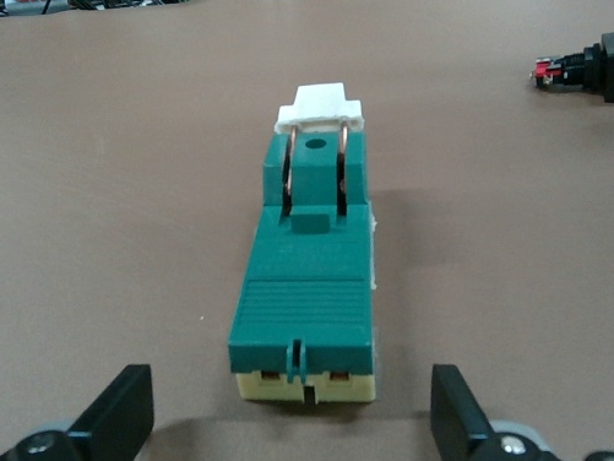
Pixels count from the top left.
how far point (x=538, y=405) from point (x=583, y=307)
A: 111 mm B: 74 mm C: 50 mm
=> C
Which of point (x=158, y=455) or point (x=244, y=166) is the shorter distance from the camera?
A: point (x=158, y=455) B: point (x=244, y=166)
=> A
Point (x=444, y=370) vs point (x=583, y=307), which is nearer the lens?
A: point (x=583, y=307) B: point (x=444, y=370)
=> B
I'd like the distance from the camera to point (x=613, y=58).
A: 1553 mm B: 890 mm C: 511 mm D: 293 mm
=> D
How far back from the lens is point (x=330, y=340)?
A: 436 mm B: 245 mm C: 137 mm
=> C
Is point (x=538, y=405) less than 350 mm away from where the picture was taken?
A: No B: Yes
=> B
how far point (x=330, y=340) from point (x=158, y=455)
A: 16 mm B: 63 mm C: 125 mm D: 32 mm
=> B
